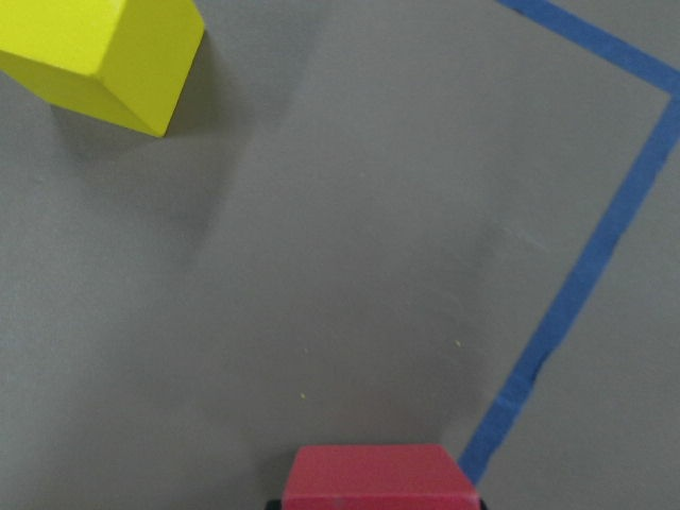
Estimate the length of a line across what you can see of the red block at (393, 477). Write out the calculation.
Actual size ≈ 5.0 cm
Edge pixels: (289, 477), (465, 477)
Size in pixels = 465 - 289 = 176 px
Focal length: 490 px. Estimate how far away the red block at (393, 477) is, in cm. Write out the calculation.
Depth = focal length · actual size / size in pixels = 490 · 5.0 / 176 = 13.9 cm
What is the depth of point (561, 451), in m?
0.175
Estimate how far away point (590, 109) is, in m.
0.187
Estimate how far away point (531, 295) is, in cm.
18.1
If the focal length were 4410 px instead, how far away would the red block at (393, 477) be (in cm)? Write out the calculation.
Depth = focal length · actual size / size in pixels = 4410 · 5.0 / 176 = 125.3 cm
